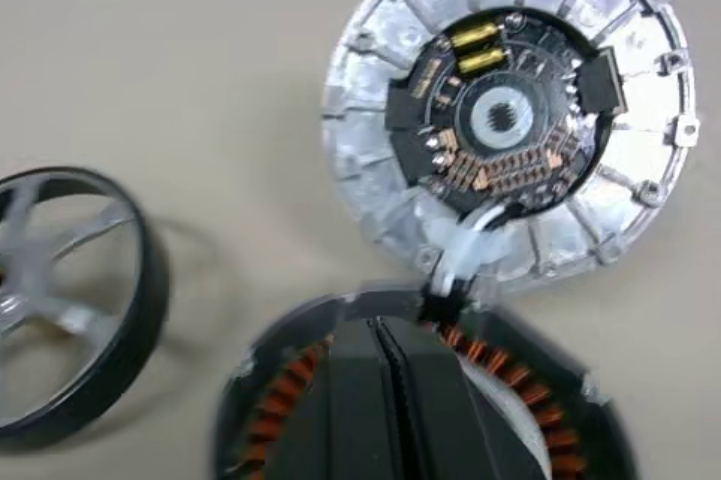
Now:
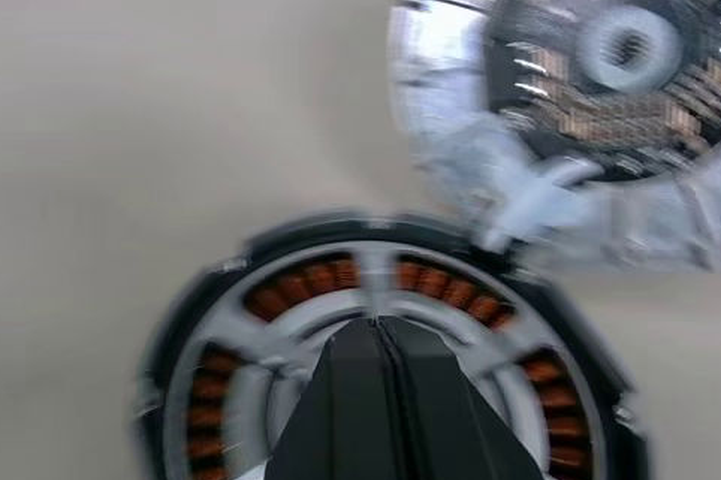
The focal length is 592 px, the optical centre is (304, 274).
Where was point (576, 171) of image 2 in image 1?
[495, 215]
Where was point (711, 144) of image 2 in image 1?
[581, 174]
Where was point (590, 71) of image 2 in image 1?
[479, 138]
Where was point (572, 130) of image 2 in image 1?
[484, 186]
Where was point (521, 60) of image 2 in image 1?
[431, 142]
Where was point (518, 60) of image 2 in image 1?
[429, 142]
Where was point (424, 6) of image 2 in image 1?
[344, 117]
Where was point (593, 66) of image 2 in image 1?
[480, 135]
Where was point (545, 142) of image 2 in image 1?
[463, 200]
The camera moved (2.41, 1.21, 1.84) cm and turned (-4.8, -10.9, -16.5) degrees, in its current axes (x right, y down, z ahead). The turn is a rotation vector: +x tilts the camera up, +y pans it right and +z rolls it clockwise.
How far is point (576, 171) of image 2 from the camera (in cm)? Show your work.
Match in image 1: (495, 215)
Lens distortion: small
Corrected for the turn = (495, 215) rotated by (4.8, 10.9, 16.5) degrees = (648, 237)
Parallax in x = 648 − 576 = 72 px
Pixels from centre = 648 − 304 = 344 px
Depth = (focal length × move right − pixels from centre × move ahead) / parallax = (592 × 2.41 − 344 × 1.84) / 72 = (1426.72 − 632.96) / 72 = 793.76 / 72 = 11.0 cm
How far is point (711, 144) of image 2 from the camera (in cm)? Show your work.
Match in image 1: (581, 174)
Lens distortion: small
Corrected for the turn = (581, 174) rotated by (4.8, 10.9, 16.5) degrees = (765, 220)
Parallax in y = 220 − 144 = 76 px
Pixels from centre = 220 − 274 = -54 px
Depth = (focal length × move down − pixels from centre × move ahead) / parallax = (592 × 1.21 − (-54) × 1.84) / 76 = (716.32 − (-99.36)) / 76 = 815.68 / 76 = 10.7 cm
